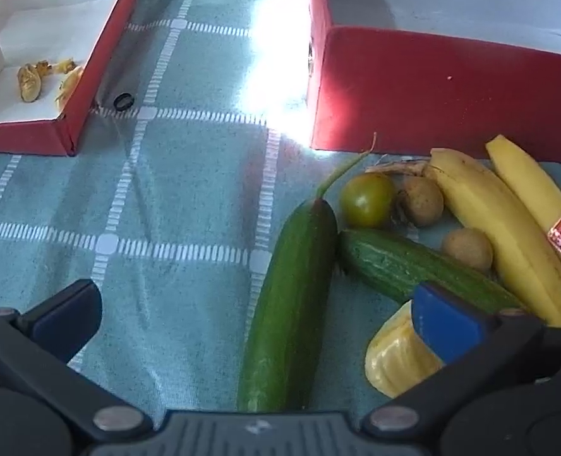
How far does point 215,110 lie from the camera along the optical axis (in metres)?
0.316

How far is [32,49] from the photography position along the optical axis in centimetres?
33.9

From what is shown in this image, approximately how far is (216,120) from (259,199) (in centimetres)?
7.1

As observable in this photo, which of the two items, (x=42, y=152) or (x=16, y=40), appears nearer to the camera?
(x=42, y=152)

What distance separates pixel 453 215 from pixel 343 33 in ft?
0.421

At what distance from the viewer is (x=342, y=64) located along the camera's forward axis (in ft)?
0.789

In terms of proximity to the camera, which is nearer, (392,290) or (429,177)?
(392,290)

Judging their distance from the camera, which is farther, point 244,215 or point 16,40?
point 16,40

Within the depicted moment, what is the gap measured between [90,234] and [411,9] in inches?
13.28

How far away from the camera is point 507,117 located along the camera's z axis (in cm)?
26.9

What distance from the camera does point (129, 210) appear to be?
10.72 inches

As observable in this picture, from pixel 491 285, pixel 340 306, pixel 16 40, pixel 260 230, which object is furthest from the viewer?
pixel 16 40

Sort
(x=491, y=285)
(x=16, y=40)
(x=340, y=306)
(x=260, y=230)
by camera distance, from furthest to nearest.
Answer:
(x=16, y=40), (x=260, y=230), (x=340, y=306), (x=491, y=285)

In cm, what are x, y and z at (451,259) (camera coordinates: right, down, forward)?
(9.0, 1.8, 23.7)

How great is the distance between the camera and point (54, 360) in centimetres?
7.7

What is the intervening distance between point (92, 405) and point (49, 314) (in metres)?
0.046

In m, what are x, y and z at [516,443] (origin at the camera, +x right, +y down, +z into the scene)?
(0.033, 0.031, 0.056)

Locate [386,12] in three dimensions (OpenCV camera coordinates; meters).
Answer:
(0.100, -0.194, 0.390)

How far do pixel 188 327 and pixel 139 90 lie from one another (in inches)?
7.19

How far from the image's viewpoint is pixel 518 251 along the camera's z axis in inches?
9.45

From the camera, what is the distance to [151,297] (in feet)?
0.805

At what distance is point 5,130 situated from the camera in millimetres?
265

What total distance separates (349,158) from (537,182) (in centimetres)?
12.3
